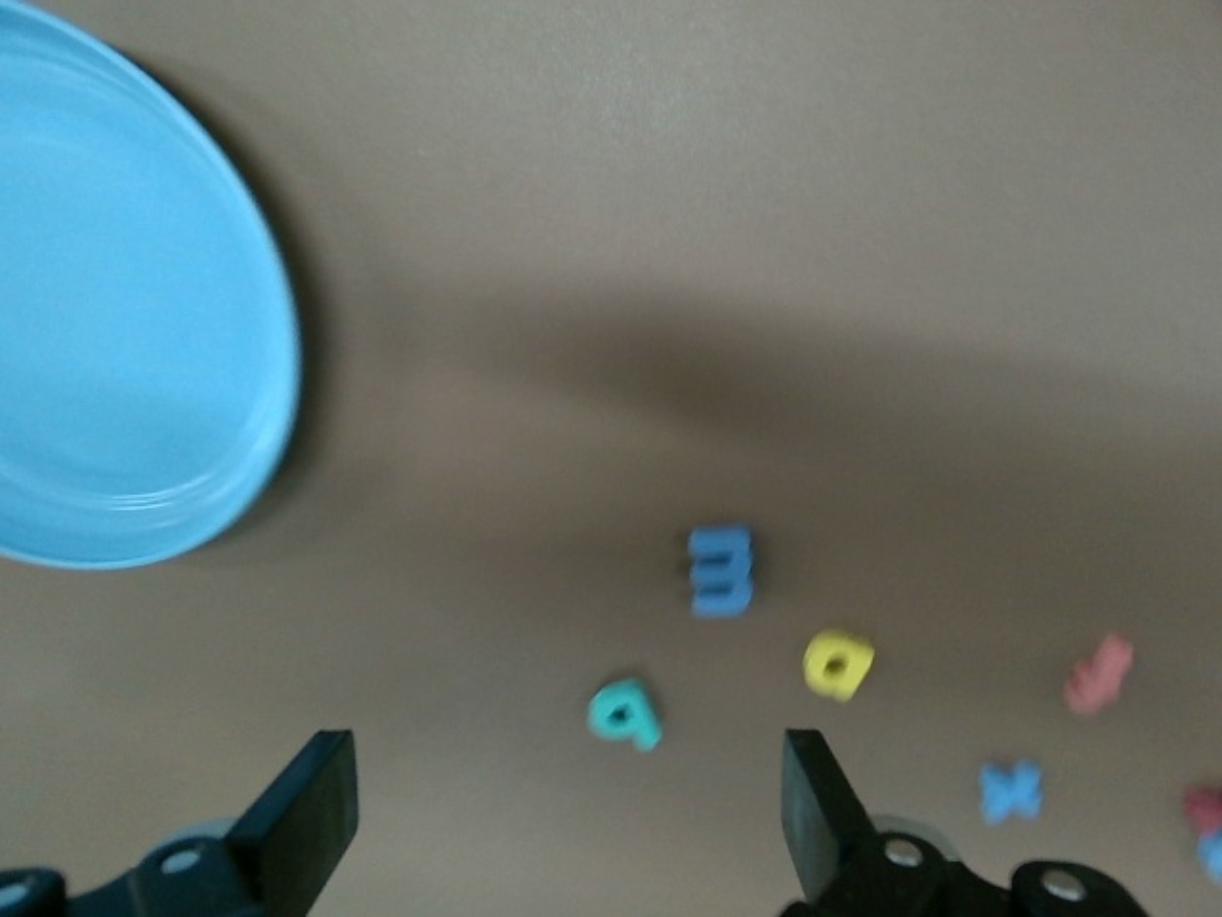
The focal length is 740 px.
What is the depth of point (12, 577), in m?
0.32
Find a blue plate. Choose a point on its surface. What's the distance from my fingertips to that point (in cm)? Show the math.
Where the fingertips would meet: at (570, 746), depth ≈ 16.4 cm
Blue plate: at (149, 352), depth ≈ 27.9 cm
Forward = object depth - fingertip depth = 27.9 - 16.4 = 11.5 cm
Right of the fingertips ≈ -16.7 cm
Down from the fingertips ≈ -10.6 cm
Straight-line distance = √(forward² + right² + down²) = √(11.5² + (-16.7)² + (-10.6)²) = 22.9 cm
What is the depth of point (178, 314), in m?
0.27
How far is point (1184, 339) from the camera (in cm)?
26.7
